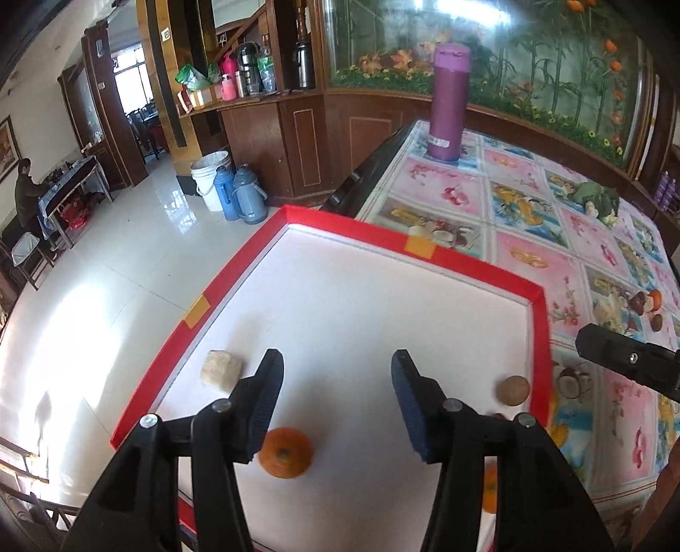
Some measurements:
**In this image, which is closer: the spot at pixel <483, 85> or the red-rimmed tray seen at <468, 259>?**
The red-rimmed tray seen at <468, 259>

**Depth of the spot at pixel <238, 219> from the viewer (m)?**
Around 1.59 metres

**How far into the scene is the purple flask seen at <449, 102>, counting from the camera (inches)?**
Around 13 inches

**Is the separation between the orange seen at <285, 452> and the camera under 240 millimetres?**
Yes

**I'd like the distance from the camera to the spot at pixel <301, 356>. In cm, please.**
Around 18 centimetres

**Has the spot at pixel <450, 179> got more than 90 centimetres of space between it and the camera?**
No

